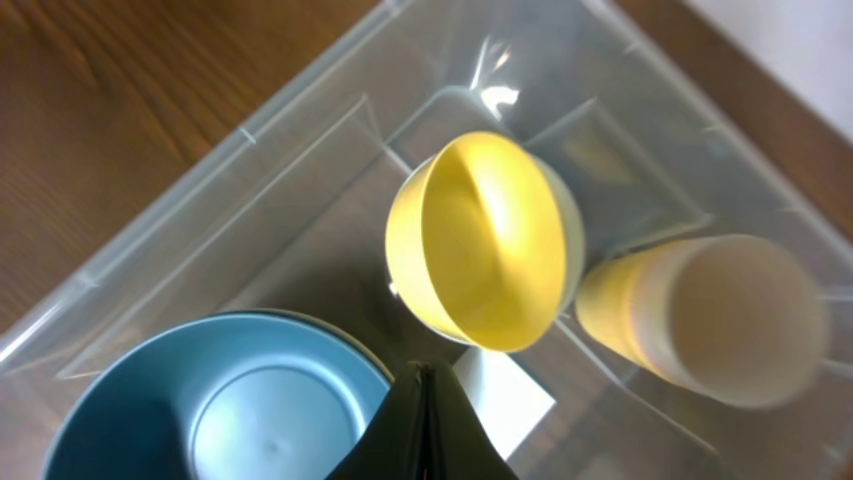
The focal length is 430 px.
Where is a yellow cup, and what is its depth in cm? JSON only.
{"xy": [703, 307], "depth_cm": 19.3}
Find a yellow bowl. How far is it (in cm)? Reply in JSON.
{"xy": [475, 235], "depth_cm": 27.3}
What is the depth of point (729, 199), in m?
0.205
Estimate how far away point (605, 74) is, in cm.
20.8
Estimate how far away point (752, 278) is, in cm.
19.5
